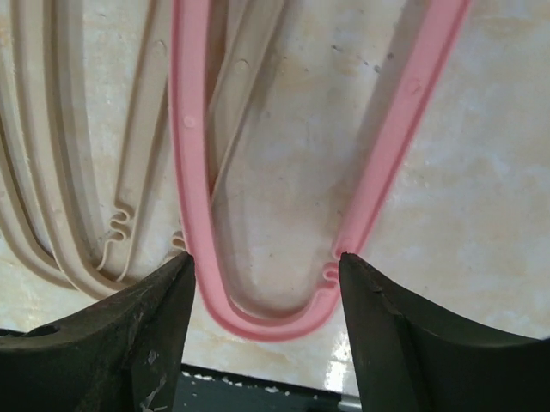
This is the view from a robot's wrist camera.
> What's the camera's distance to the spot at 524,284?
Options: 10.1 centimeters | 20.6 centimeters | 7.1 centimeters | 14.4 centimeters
20.6 centimeters
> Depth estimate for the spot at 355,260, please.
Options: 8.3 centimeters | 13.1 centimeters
13.1 centimeters
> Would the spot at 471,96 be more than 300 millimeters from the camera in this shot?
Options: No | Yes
No
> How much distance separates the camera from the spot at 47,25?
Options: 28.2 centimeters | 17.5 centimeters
17.5 centimeters
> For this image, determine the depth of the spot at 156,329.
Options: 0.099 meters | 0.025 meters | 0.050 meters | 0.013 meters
0.099 meters
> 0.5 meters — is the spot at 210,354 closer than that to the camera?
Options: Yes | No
Yes
